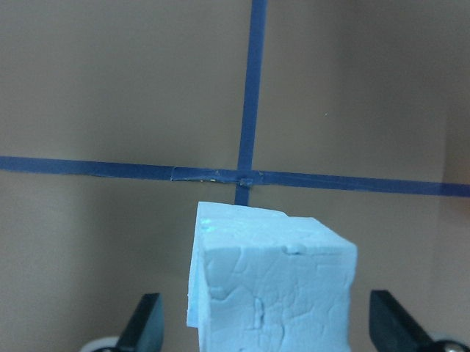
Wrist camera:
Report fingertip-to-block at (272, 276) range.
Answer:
46mm.
